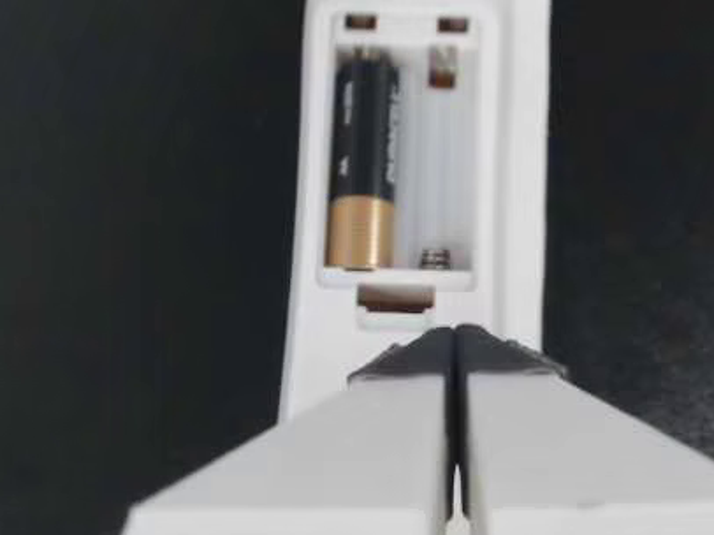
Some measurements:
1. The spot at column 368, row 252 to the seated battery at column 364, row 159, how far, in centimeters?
Best guess: 2.0 centimeters.
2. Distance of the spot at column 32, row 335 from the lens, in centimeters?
I'd say 25.9 centimeters.
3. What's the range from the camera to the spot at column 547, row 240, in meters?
Somewhere near 0.256 meters.
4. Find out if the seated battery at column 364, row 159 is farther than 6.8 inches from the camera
yes
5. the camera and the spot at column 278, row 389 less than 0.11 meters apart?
no
